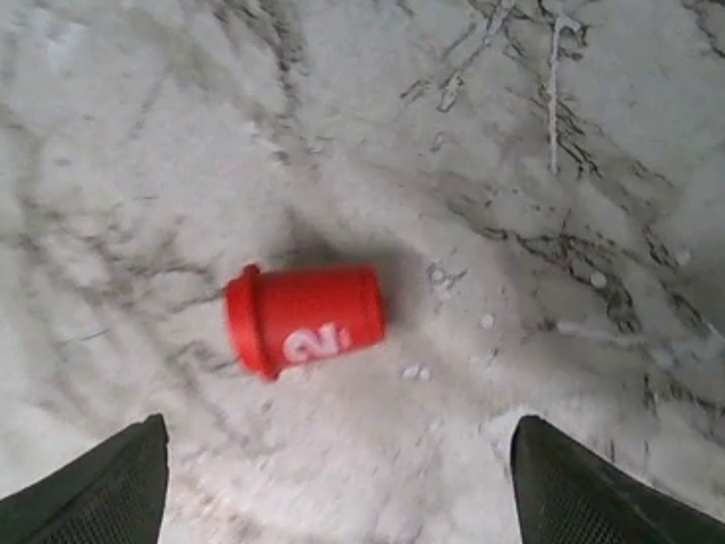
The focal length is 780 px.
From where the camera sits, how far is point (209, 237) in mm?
263

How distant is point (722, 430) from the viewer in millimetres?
215

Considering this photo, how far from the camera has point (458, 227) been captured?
24.1cm

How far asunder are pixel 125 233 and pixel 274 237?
5.7 centimetres

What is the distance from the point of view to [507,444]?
0.757ft

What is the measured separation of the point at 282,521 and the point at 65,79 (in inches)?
6.88

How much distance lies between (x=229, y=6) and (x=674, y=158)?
0.152 meters

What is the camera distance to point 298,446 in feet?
0.814

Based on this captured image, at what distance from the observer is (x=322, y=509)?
0.244 metres

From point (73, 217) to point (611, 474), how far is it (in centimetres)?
22.3

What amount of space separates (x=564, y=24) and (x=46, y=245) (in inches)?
7.52

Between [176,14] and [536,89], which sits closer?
[536,89]

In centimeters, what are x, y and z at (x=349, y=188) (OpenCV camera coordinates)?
(-0.4, -2.6, 25.2)

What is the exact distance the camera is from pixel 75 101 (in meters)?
0.283

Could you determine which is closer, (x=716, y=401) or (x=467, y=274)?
(x=716, y=401)

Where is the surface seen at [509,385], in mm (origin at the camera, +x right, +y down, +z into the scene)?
(44, 34, 232)

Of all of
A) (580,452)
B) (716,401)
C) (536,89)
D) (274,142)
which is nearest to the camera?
(580,452)

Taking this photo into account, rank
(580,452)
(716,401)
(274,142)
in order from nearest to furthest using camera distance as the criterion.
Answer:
(580,452)
(716,401)
(274,142)

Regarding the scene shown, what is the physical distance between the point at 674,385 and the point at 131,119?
199 millimetres

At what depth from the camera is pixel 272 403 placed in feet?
0.827

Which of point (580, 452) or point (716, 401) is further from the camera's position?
point (716, 401)

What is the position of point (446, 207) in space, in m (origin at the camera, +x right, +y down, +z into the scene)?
(0.026, -0.019, 0.243)

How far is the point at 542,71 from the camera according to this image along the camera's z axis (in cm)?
23.9
